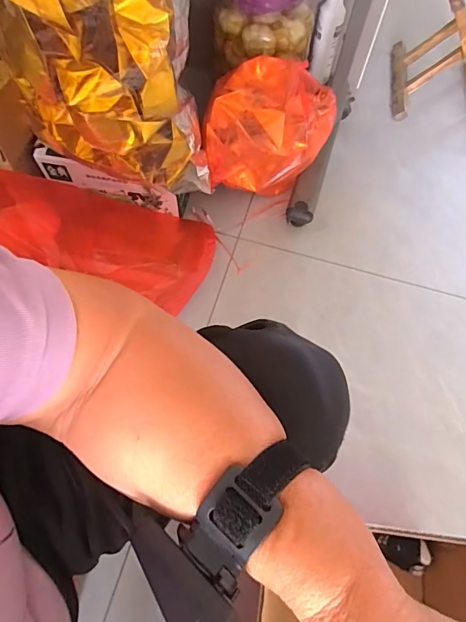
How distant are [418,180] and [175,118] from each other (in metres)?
0.638

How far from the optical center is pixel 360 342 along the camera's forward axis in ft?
2.586

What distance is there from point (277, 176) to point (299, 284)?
0.741 feet

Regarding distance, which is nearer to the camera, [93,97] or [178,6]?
[178,6]

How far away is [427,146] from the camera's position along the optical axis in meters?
1.053

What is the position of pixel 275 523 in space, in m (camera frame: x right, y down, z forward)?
(0.022, 0.105, 0.208)

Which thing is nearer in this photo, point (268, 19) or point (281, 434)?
point (281, 434)

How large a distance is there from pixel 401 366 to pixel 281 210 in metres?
0.430

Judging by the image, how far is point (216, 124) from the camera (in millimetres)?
739

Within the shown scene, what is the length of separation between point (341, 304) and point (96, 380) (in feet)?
2.120

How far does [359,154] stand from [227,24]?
1.420ft

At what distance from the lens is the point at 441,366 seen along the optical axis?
0.777 meters

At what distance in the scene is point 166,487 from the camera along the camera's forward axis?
23.3 cm

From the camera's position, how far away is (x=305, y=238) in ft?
2.909

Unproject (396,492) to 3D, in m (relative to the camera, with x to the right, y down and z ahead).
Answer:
(0.265, 0.291, 0.660)

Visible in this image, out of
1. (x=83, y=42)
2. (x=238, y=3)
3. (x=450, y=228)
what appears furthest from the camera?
(x=450, y=228)

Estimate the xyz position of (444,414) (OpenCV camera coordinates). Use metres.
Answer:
(0.390, 0.187, 0.737)

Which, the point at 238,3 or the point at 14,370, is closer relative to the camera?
the point at 14,370

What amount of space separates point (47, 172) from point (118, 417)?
73.5 cm

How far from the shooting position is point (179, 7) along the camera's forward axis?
1.715ft

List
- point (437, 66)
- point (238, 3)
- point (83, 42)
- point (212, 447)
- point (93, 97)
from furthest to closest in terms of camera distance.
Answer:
point (437, 66) → point (238, 3) → point (93, 97) → point (83, 42) → point (212, 447)

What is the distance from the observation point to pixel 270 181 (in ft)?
2.656

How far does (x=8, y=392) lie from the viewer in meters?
0.208
